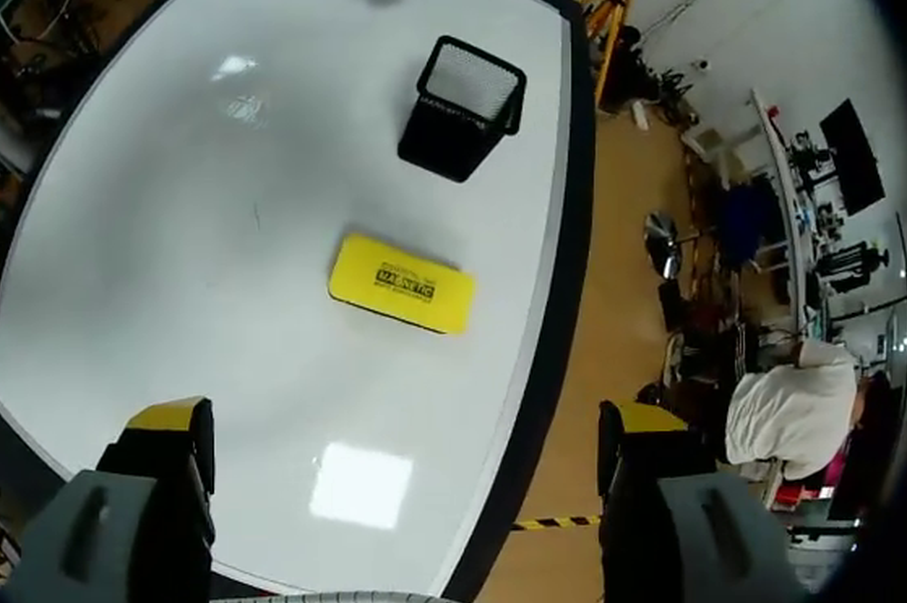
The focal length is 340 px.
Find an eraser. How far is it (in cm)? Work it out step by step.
Pixel: (398, 282)
Edges: (333, 261), (470, 307)
Span in the image = √((470 − 333)² + (307 − 261)²) = 145 px
True span ≈ 11.1 cm
Depth = focal length × true span ÷ span in the image = 340 × 11.1 ÷ 145 = 26.0 cm
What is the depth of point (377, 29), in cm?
34.4
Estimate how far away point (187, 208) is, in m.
0.26
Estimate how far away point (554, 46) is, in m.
0.41
